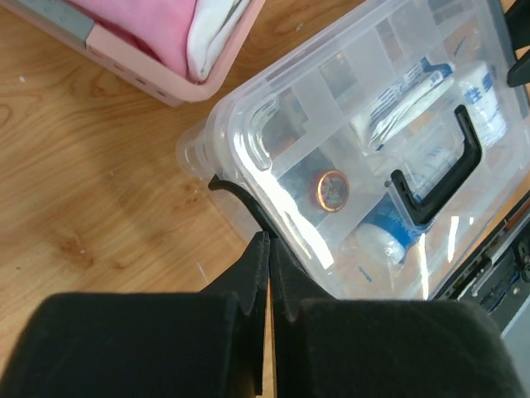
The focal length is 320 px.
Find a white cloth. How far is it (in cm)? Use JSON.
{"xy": [216, 18], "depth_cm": 18.9}
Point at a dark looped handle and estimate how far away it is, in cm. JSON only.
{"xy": [424, 211], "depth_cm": 19.0}
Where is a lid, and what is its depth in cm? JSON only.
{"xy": [378, 143], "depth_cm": 17.6}
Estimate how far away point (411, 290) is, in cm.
20.1
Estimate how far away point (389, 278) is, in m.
0.193
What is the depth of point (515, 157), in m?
0.237
